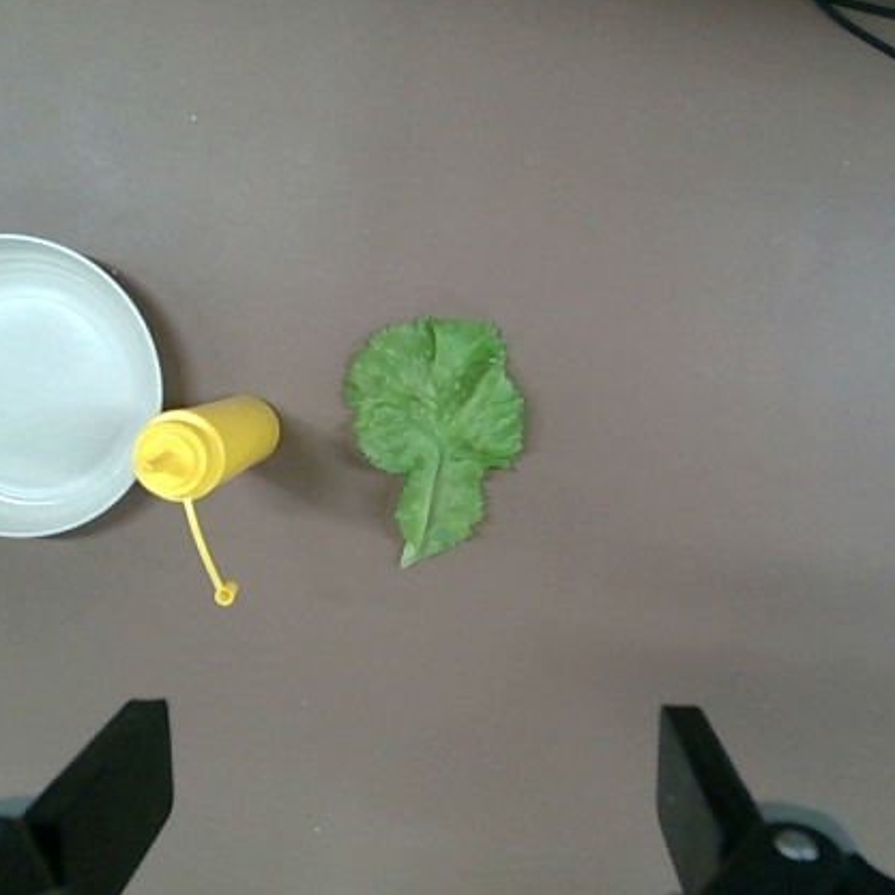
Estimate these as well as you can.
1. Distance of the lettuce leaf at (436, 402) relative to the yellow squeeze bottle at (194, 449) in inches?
about 7.0 inches
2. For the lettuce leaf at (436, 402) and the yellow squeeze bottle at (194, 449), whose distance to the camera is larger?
the lettuce leaf
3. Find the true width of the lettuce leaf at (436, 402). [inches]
about 4.3 inches
